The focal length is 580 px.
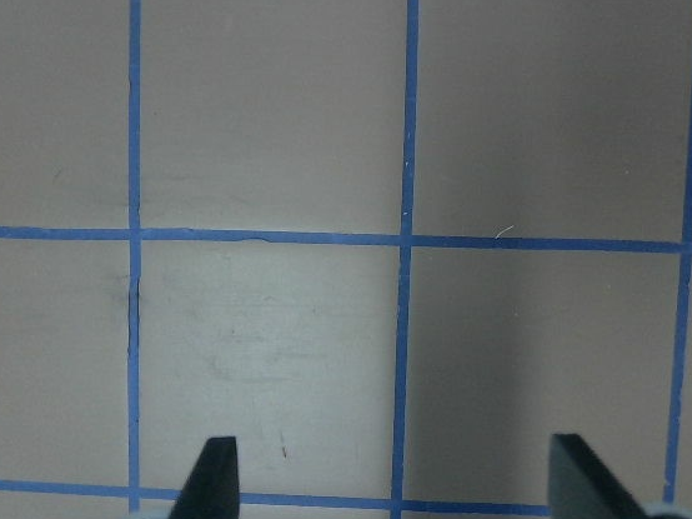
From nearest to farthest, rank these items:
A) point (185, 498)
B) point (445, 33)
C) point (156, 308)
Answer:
point (185, 498) < point (445, 33) < point (156, 308)

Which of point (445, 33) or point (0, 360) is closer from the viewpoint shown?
point (445, 33)

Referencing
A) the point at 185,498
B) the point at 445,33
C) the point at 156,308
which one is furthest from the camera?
the point at 156,308

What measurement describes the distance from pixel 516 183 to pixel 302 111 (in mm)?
195

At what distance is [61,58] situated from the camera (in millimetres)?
504

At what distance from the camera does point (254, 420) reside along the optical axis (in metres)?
0.526

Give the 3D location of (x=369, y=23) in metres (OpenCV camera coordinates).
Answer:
(0.020, -0.203, 0.490)

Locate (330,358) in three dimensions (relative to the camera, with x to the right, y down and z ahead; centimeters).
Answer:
(-1.4, 8.8, 51.8)

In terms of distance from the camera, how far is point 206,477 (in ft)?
0.419

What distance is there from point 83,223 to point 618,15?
49.8cm

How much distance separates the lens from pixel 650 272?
498 millimetres

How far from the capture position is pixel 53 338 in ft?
1.729

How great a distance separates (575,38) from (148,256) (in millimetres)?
416

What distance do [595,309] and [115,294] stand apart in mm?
424

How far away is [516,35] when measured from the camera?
486 millimetres

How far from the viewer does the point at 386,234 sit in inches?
19.91

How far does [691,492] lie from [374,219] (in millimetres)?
370

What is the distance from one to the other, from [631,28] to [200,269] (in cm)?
42.4

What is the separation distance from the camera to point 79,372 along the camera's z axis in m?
0.529

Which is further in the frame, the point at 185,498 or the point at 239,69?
the point at 239,69

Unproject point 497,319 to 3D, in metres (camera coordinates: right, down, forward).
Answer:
(0.133, 0.053, 0.508)

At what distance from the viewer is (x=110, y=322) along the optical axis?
0.523 meters

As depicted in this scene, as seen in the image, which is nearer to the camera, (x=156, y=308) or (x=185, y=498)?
(x=185, y=498)
